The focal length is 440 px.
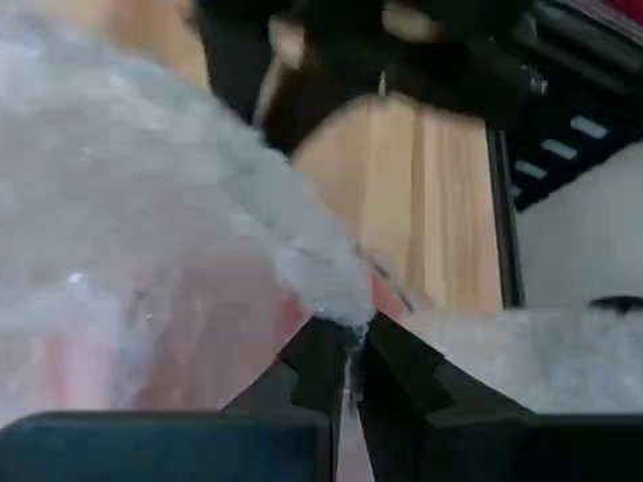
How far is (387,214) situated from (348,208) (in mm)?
29

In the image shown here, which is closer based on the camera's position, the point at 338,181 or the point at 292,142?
the point at 292,142

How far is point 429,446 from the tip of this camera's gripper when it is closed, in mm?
54

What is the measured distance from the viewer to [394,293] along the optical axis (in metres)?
0.266

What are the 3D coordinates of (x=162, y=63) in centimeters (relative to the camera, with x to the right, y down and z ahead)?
(-10.1, -11.2, 27.1)

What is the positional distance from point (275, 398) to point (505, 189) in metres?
0.339

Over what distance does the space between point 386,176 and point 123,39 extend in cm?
19.2

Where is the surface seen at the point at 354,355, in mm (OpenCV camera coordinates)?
(7, 24, 92)

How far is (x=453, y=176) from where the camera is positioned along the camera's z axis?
335 millimetres

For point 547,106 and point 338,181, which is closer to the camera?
point 338,181

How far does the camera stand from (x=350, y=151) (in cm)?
30.4

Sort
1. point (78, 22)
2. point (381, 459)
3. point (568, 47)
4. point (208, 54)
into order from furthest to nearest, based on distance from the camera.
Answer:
point (568, 47) > point (78, 22) > point (208, 54) > point (381, 459)

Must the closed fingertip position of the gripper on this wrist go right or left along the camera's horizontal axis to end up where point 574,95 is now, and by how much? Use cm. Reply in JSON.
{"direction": "right", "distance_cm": 27.2}

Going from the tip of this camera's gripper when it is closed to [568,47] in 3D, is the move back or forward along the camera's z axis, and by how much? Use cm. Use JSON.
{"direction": "forward", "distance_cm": 36.1}

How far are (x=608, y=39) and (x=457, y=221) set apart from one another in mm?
351

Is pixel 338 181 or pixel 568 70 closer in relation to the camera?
pixel 338 181

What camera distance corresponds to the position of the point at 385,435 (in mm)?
75

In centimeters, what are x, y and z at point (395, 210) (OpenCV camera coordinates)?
(5.0, -2.0, 29.7)

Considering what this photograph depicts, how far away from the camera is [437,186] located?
0.323 meters

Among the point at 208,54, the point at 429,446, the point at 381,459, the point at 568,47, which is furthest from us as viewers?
the point at 568,47

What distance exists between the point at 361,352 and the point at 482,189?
28.7 centimetres

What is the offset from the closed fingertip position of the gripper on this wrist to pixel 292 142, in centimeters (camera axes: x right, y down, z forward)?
(-1.8, -6.1, 7.2)

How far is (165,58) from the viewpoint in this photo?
27.3 centimetres

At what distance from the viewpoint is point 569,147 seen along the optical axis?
532 millimetres

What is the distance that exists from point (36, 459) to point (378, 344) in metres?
0.057

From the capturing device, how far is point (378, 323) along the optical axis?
9.1 cm

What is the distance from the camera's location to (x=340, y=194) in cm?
28.4
